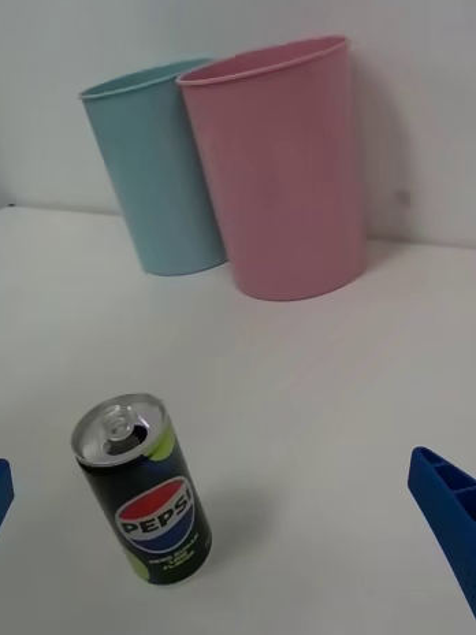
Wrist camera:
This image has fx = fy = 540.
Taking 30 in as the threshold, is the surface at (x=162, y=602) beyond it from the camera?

nope

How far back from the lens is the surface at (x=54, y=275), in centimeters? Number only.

74.5

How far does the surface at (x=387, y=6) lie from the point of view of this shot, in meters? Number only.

0.495

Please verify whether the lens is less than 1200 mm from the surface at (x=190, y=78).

yep

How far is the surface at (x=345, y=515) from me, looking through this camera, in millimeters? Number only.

325

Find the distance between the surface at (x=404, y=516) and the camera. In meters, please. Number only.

0.316

